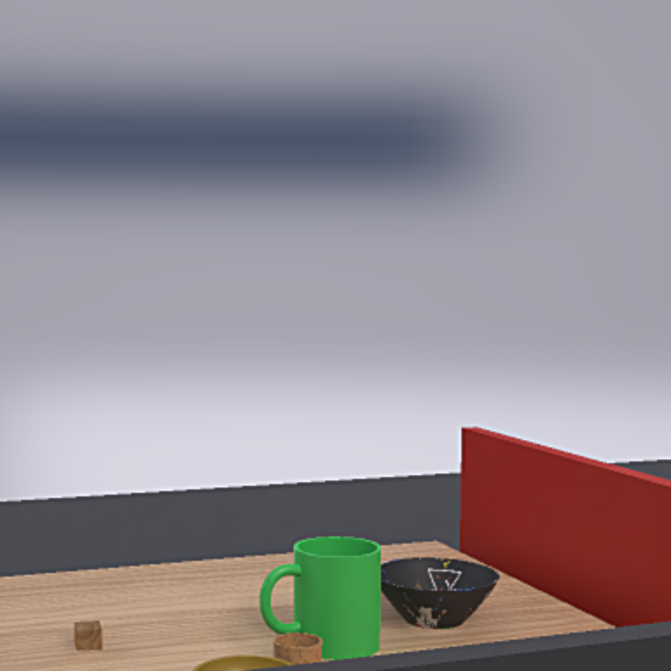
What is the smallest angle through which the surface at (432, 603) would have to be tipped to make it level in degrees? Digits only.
56
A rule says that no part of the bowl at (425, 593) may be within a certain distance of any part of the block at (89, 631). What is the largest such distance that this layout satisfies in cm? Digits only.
25.5
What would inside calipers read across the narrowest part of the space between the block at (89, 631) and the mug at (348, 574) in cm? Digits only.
14.0
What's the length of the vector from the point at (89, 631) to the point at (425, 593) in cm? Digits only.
29.8
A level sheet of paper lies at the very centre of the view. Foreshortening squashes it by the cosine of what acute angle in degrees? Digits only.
86
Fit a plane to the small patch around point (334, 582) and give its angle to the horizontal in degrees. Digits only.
90
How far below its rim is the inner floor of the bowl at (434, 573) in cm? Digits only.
4.2
